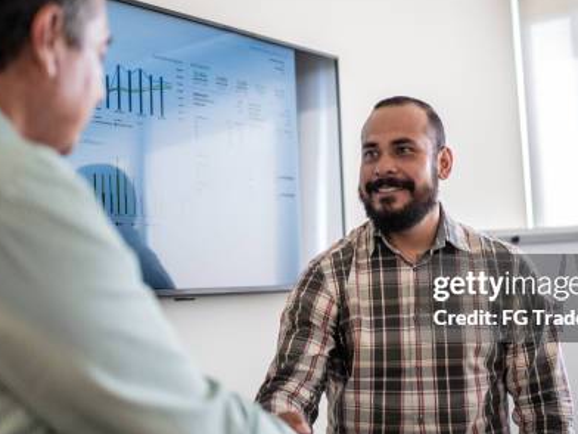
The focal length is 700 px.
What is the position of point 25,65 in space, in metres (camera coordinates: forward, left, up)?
(0.72, 0.27, 0.15)

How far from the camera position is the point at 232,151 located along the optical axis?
2.20 m

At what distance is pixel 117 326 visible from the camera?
0.63m

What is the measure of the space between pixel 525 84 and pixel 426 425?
2.82 meters

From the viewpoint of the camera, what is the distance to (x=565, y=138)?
372 centimetres

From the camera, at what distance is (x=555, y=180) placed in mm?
3754

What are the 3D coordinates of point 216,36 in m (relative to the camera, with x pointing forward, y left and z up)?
(2.19, 0.23, 0.56)

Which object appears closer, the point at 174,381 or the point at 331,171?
the point at 174,381

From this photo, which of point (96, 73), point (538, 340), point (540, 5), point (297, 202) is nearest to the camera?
point (96, 73)

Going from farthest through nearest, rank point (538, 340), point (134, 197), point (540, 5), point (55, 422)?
point (540, 5)
point (134, 197)
point (538, 340)
point (55, 422)

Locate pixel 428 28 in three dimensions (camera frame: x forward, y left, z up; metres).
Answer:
(3.26, -0.66, 0.89)

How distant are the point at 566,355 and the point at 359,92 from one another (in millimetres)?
1341

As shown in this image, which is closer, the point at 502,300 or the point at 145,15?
the point at 502,300

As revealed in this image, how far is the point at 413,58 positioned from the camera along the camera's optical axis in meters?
3.14

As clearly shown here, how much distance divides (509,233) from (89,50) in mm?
2522

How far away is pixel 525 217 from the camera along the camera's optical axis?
3.75 metres

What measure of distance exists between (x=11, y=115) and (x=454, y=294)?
1179 mm

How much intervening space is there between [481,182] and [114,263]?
3.03 m

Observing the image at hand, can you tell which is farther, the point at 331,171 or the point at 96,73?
the point at 331,171

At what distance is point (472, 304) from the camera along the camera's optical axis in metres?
1.64

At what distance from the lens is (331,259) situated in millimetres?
1728

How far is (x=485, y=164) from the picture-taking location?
3.51 meters

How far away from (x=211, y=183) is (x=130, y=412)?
152 centimetres
